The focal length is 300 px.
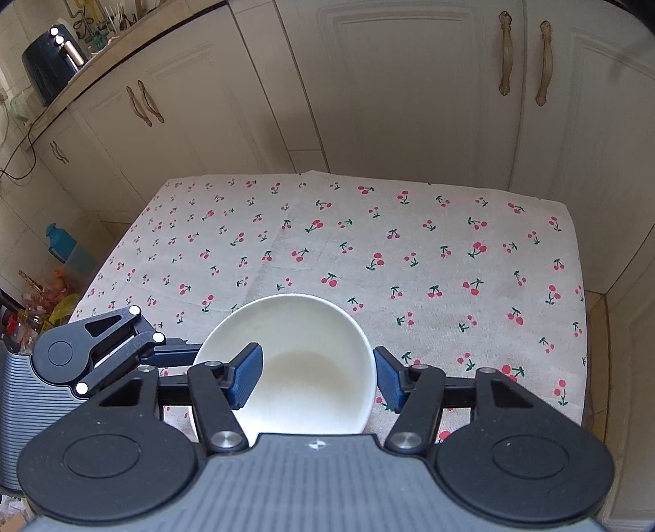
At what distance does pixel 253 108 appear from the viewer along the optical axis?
546mm

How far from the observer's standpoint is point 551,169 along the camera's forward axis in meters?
0.392

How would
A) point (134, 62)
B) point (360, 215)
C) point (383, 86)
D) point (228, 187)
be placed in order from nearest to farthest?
point (360, 215) → point (228, 187) → point (383, 86) → point (134, 62)

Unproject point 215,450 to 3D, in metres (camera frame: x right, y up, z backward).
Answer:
(-0.021, -0.035, -0.053)

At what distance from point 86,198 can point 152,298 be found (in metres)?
1.484

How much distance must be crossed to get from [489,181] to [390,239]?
383 mm

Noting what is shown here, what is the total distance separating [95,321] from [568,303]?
1.096 feet

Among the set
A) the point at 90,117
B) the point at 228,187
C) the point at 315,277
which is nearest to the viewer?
the point at 315,277

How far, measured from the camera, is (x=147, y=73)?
1.671 feet

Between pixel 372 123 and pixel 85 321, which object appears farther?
pixel 372 123

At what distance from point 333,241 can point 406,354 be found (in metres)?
0.121

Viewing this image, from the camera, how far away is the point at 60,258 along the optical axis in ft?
3.925

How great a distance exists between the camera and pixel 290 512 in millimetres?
37

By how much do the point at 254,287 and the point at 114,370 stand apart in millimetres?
144

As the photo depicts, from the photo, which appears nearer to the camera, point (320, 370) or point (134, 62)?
point (320, 370)

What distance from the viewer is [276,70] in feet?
1.482

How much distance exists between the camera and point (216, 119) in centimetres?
59.8

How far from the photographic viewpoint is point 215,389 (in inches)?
3.08

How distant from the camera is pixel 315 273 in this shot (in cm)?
25.6

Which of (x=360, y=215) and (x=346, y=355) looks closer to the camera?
(x=346, y=355)

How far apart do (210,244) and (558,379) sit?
343mm

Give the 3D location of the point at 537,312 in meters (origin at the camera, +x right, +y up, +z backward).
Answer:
(0.160, -0.023, -0.180)

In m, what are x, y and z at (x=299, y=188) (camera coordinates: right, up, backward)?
(-0.021, 0.101, -0.323)
